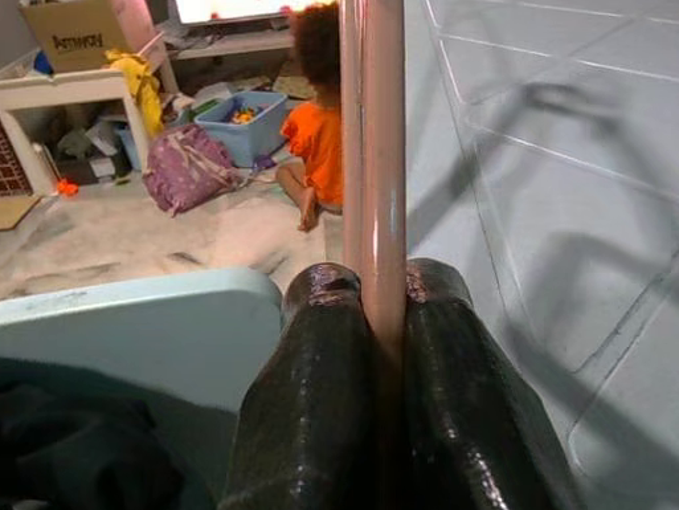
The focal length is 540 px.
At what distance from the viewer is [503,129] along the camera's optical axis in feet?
0.763

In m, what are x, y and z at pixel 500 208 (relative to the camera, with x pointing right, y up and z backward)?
(0.054, 0.016, -0.181)

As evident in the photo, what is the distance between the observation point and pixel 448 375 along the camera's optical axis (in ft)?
0.212

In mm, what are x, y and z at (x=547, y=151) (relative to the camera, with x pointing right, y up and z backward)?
(82, 41, -211)

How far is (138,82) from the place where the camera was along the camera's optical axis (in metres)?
1.559

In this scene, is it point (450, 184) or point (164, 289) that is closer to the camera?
point (450, 184)

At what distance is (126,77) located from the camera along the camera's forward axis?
152.7 centimetres

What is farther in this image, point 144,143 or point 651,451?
point 144,143

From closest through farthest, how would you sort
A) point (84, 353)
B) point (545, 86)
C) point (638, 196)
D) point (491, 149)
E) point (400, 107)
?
point (400, 107), point (638, 196), point (491, 149), point (545, 86), point (84, 353)

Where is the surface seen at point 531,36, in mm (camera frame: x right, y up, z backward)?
(123, 140, -343)

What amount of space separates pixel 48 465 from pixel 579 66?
0.325 metres

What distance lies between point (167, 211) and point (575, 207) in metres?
1.510

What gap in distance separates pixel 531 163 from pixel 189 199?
1.436 meters

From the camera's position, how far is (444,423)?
0.198ft

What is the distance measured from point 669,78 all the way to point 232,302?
0.881ft

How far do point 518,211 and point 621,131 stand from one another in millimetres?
77

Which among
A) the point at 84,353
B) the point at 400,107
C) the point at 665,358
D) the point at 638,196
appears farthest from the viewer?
the point at 84,353

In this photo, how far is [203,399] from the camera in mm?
369

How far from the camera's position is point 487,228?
17.2cm

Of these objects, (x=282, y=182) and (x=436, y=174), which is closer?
(x=436, y=174)

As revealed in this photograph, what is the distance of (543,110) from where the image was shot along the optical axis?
9.59 inches

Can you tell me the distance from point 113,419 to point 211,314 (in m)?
0.092

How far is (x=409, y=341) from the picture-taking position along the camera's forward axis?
74 mm
